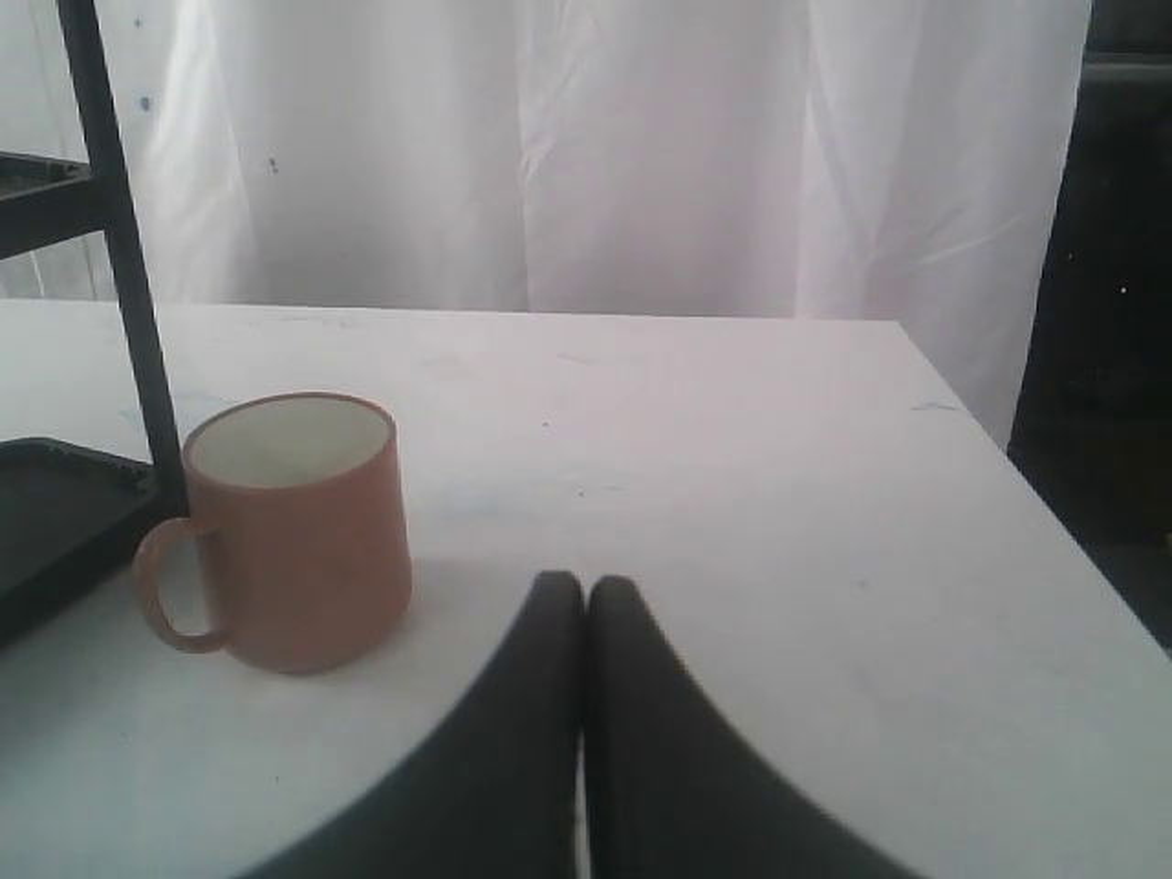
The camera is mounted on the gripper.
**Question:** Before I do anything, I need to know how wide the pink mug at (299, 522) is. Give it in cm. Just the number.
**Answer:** 9.7

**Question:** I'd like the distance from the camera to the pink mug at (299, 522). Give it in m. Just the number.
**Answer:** 0.331

